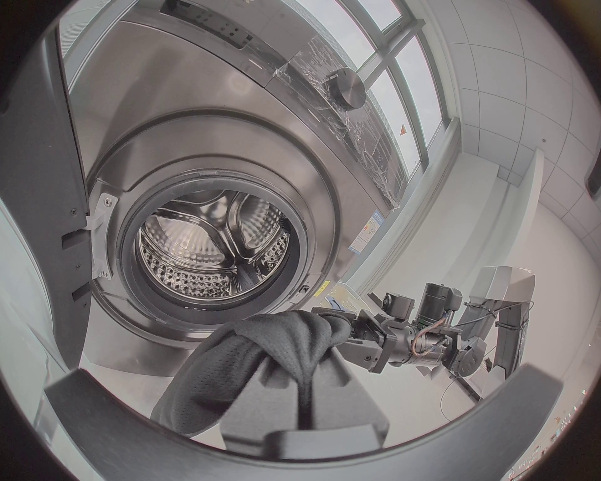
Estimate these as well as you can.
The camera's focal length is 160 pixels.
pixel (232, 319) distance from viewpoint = 0.32 metres.
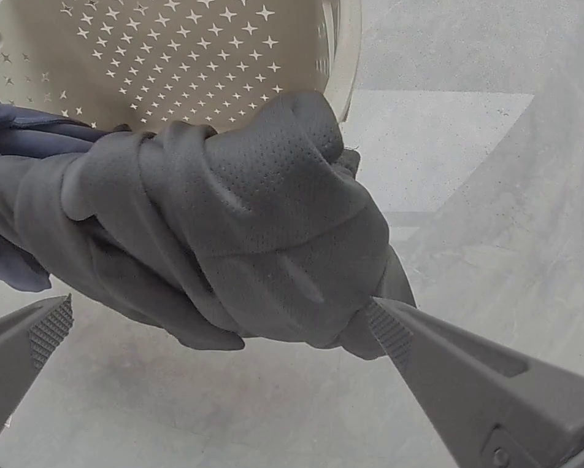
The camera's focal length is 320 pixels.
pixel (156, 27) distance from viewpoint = 0.28 metres.
